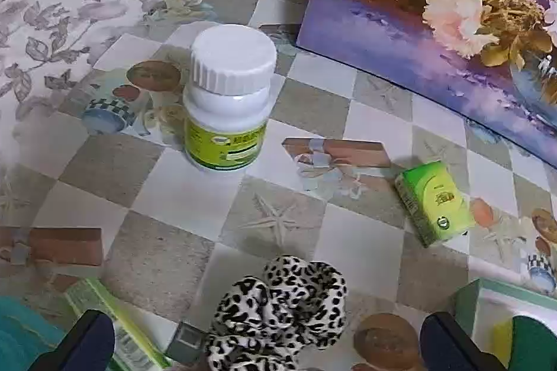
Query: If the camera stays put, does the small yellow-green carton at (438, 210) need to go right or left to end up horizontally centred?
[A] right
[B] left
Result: [B]
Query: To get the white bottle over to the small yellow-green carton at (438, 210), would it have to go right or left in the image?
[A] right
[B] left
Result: [A]
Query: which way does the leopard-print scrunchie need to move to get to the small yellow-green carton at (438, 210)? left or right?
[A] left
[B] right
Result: [B]
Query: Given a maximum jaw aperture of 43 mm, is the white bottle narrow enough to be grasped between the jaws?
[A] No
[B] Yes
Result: [A]
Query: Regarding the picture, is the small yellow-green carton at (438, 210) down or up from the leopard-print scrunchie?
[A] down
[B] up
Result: [B]
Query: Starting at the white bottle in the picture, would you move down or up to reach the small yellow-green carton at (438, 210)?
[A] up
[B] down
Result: [B]
